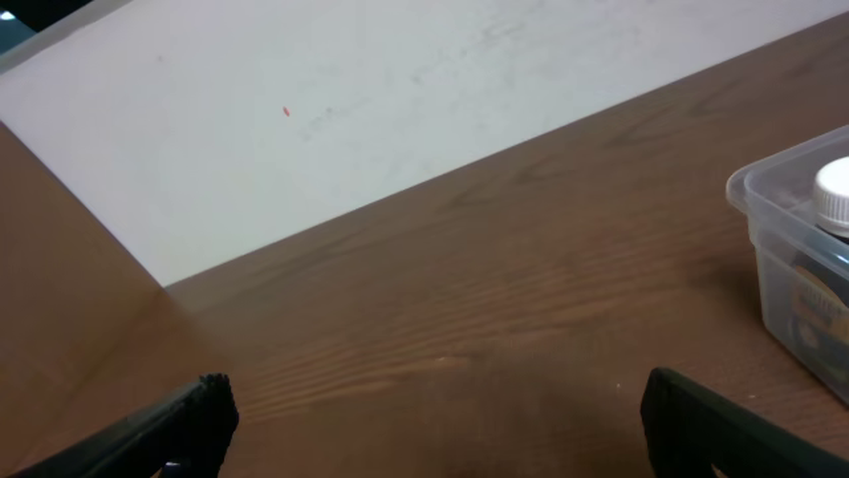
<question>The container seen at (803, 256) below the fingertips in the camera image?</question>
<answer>No.</answer>
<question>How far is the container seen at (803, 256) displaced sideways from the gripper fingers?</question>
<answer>Relative to the jaws, the side-to-side position of the container seen at (803, 256) is 16.2cm right.</answer>
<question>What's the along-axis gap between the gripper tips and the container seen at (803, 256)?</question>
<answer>Measured along the approach axis, the fingertips are short of the container seen at (803, 256) by 9.1cm.</answer>
